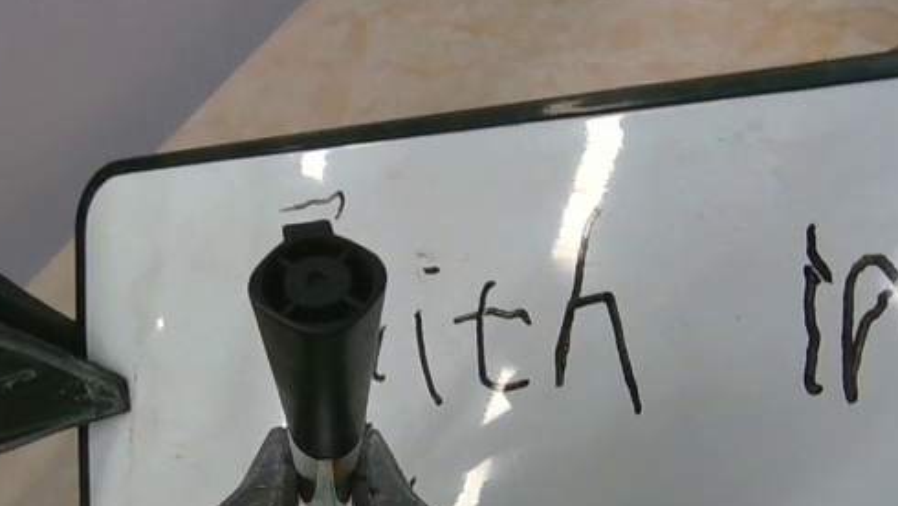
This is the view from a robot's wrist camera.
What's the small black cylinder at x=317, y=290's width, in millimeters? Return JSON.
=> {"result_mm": 14}
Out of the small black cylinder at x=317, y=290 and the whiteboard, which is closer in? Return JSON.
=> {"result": "small black cylinder"}
